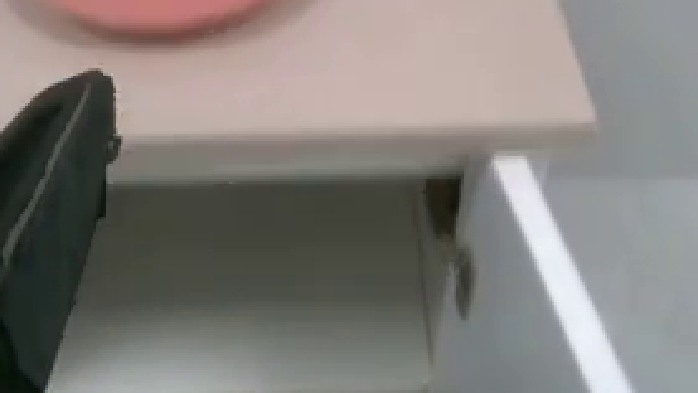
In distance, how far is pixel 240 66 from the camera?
1.361 ft

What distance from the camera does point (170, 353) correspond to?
0.718 metres

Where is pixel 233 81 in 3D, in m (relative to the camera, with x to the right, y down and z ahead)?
(-0.057, -0.057, 0.408)

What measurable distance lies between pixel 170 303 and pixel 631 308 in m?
0.724

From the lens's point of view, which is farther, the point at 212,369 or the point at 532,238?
the point at 212,369

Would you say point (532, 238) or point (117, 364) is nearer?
point (532, 238)

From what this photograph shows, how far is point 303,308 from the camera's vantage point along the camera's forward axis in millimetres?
739

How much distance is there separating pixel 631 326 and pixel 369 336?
0.599m

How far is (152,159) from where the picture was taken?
0.387 m

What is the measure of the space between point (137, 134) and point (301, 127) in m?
0.076

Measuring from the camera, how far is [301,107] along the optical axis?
15.65 inches

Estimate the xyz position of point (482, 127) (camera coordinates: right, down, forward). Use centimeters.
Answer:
(6.4, -3.4, 39.3)

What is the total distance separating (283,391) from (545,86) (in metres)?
0.394

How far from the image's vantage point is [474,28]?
43.7 centimetres

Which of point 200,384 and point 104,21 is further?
point 200,384

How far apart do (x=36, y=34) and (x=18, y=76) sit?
0.032 m

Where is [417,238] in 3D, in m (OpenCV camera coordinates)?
(0.064, 0.037, 0.775)

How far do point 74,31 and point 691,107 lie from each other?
3.481 feet

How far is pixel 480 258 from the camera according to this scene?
466 millimetres

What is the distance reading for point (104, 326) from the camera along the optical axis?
73.3cm

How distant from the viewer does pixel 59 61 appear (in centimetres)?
41.5
